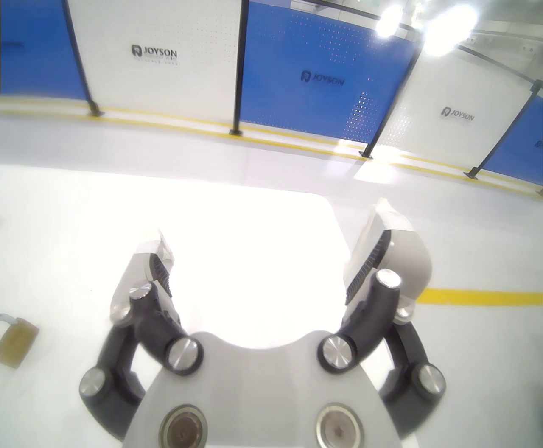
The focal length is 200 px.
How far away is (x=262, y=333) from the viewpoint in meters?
0.25

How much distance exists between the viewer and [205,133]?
2.01 m

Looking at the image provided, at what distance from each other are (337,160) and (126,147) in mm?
1906

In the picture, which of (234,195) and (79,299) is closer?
(79,299)

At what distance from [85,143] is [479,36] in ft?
11.15

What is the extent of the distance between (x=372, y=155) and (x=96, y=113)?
2917 mm

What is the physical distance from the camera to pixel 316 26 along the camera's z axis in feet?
4.98

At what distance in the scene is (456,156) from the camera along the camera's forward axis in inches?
86.43

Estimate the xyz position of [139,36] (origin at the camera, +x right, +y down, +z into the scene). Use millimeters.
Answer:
(-1064, -1459, 1550)

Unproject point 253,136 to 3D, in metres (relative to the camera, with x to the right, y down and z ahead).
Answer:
(-0.167, -0.813, 2.110)

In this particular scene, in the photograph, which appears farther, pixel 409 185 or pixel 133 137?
pixel 409 185

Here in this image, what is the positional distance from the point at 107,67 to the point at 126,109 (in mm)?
381

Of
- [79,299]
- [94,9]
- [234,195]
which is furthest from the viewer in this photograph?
[94,9]

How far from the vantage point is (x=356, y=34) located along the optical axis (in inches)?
60.70

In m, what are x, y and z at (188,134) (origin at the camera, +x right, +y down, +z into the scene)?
(-0.781, -0.770, 1.929)

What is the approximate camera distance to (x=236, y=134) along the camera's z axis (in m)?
2.09

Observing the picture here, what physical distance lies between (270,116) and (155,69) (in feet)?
3.63

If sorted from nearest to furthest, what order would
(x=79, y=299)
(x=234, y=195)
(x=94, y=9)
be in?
(x=79, y=299) → (x=234, y=195) → (x=94, y=9)

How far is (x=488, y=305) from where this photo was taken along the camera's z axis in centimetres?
106.5

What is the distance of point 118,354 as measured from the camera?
71 mm

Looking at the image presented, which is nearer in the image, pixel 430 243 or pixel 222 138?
pixel 430 243

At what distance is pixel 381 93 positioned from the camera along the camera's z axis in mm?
1820

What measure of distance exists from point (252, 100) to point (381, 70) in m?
1.16
